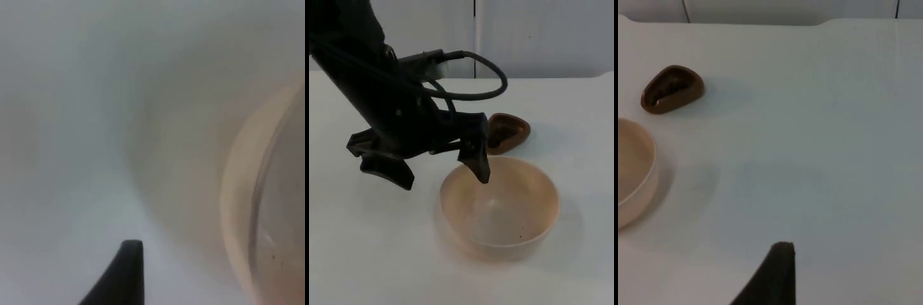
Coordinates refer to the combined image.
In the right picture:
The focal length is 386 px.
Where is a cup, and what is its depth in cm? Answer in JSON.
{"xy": [672, 89], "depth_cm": 57.7}
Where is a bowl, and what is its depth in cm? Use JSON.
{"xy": [628, 172], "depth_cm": 49.6}
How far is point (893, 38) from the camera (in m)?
0.676
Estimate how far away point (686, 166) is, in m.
0.503
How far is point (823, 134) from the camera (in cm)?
53.1
